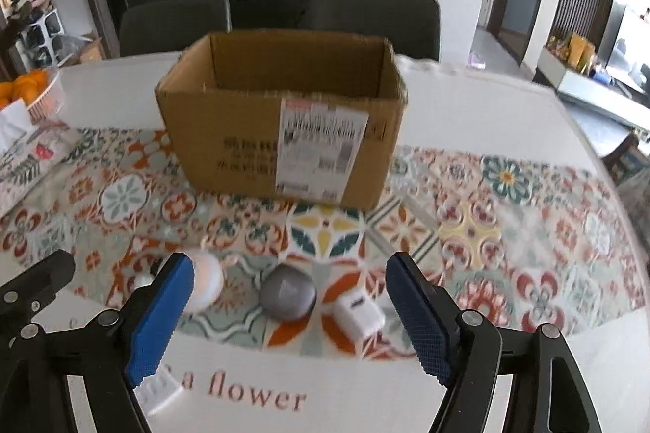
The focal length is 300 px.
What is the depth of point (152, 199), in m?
0.371
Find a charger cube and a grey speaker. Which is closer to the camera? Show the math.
Charger cube: pixel (356, 317), depth ≈ 22.5 cm
Grey speaker: pixel (288, 294), depth ≈ 25.8 cm
Compare the depths: 22.5 < 25.8
Closer: charger cube
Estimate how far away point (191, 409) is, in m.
0.207
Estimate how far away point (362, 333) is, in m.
0.217
